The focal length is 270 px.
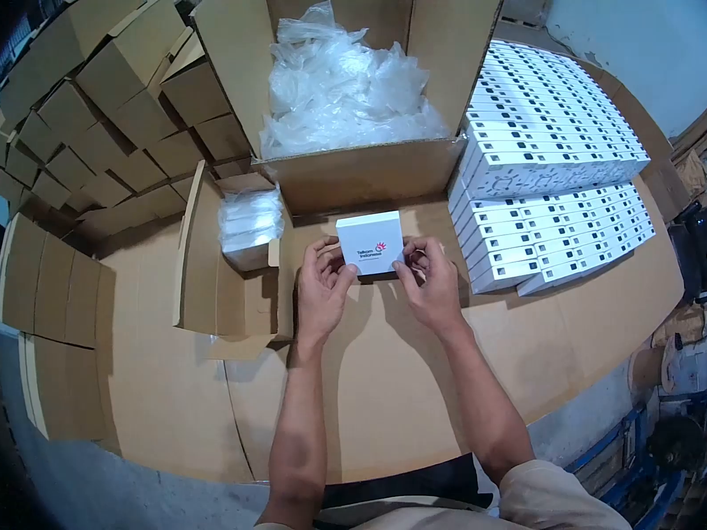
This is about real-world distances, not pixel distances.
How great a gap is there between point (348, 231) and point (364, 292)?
0.11 metres

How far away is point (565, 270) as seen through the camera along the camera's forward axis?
1.087 feet

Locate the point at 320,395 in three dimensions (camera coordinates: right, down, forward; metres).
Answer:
(-0.047, 0.180, 0.343)

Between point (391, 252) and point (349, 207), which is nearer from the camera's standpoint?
point (391, 252)

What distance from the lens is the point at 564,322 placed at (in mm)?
374

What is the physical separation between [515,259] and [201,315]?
43.4 cm

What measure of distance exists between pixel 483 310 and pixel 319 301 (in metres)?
0.26

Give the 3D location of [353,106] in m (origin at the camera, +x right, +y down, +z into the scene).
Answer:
(-0.005, -0.264, 0.399)

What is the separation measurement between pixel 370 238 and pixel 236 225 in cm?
19.0

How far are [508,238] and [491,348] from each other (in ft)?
0.58

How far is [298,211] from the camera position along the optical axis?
0.44 m

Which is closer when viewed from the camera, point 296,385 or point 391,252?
point 296,385

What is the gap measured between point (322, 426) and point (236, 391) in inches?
5.97

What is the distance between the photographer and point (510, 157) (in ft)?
0.97

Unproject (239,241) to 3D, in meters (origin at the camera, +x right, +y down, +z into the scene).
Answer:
(-0.157, -0.031, 0.350)

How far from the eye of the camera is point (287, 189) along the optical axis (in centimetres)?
39.4

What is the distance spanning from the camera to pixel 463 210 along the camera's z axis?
15.79 inches

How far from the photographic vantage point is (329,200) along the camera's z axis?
43.8 cm

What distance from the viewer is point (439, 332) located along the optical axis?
33.3cm

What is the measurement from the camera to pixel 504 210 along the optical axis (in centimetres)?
36.6

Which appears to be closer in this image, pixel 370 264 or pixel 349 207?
pixel 370 264
